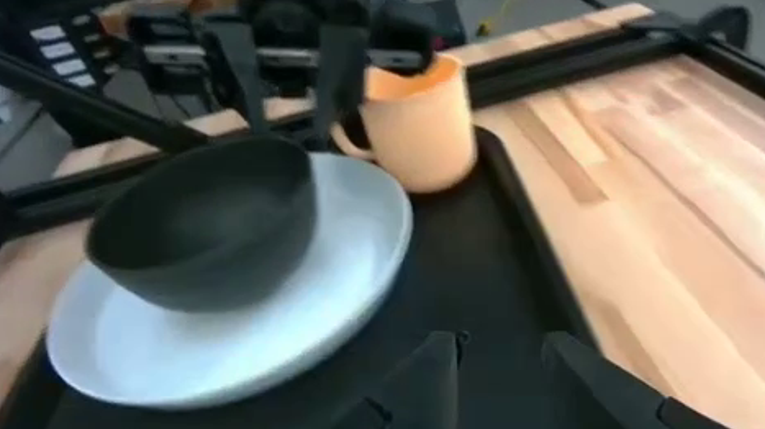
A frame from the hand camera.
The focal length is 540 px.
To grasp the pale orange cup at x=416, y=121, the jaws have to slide left.
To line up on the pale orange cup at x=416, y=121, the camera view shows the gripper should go up.
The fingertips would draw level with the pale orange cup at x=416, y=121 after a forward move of 0.312 metres.
